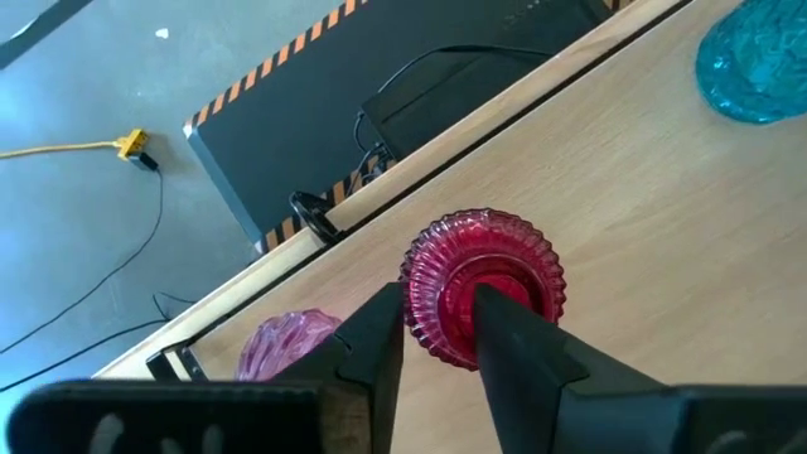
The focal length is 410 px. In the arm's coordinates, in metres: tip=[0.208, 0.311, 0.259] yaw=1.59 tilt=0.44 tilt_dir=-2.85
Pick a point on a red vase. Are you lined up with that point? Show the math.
Red vase: at (452, 260)
Spot straight below the gripper: (443, 302)
Gap right in the image ≈ 0.002 m
Gap up in the image ≈ 0.011 m
Image right, in the arm's axes = (cos(yaw), sin(yaw)) = (cos(1.59), sin(1.59)) = (-0.019, 1.000)
Image up, in the arm's axes = (-sin(yaw), cos(yaw)) = (-1.000, -0.019)
Move = gap right × image right + gap up × image up = 0.002 × (-0.019, 1.000) + 0.011 × (-1.000, -0.019) = (-0.011, 0.002) m
Goal = tip + move = (0.208, 0.311) + (-0.011, 0.002) = (0.197, 0.313) m
Length of the move = √((-0.011)² + 0.002²) = 0.011 m
Lined up (within 0.02 m)? 0.011 < 0.02, so yes
